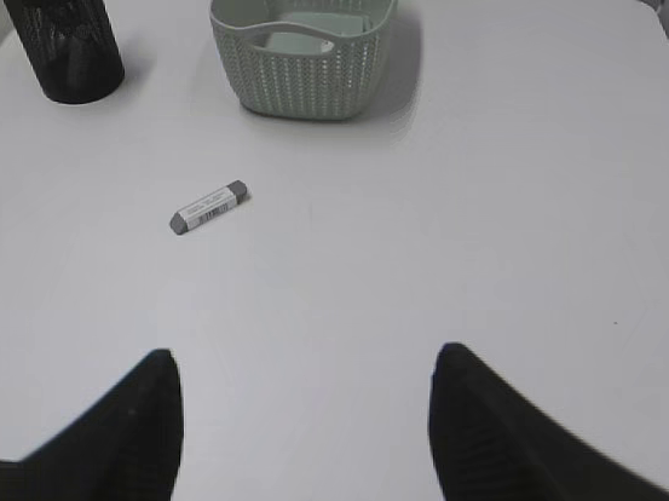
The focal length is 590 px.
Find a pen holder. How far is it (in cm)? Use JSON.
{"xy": [65, 35], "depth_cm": 50.1}
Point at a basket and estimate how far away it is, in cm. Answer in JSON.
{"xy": [303, 59], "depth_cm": 46.4}
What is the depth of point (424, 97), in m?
0.536
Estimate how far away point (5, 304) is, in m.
0.406
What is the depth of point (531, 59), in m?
0.564
